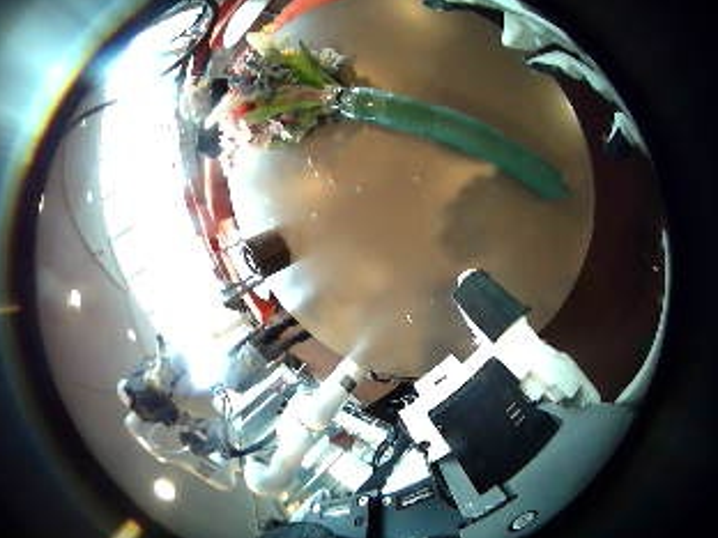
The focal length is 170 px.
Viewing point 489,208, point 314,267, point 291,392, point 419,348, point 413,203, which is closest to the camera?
point 489,208

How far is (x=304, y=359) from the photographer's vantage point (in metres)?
3.994

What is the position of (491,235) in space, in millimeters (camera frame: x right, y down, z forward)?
(153, -38, 169)

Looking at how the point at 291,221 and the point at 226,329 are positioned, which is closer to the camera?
the point at 291,221

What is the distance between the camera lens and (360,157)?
21.6 cm

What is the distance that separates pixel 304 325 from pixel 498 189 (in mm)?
662

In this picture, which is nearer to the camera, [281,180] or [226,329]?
[281,180]

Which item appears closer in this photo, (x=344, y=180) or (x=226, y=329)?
(x=344, y=180)

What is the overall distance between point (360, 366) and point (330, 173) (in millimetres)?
551

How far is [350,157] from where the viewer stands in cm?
22.3

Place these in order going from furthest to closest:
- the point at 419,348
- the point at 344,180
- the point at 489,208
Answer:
the point at 419,348 > the point at 344,180 > the point at 489,208

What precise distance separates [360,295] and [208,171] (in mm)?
1574

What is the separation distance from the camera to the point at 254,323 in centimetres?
470.4

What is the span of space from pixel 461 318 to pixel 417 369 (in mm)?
194

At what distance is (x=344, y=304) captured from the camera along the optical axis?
40.2 centimetres

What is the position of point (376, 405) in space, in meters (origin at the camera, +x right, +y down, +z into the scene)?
(0.064, 0.468, 0.497)

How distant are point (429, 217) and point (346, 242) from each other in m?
0.151

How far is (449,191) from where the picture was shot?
0.176 metres

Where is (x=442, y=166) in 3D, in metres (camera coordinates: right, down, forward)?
(0.095, -0.114, 0.166)

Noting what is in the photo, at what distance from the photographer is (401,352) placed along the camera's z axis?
1.188ft

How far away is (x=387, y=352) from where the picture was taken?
392 mm

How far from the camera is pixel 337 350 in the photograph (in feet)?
1.838

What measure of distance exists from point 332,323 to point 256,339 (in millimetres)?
1707
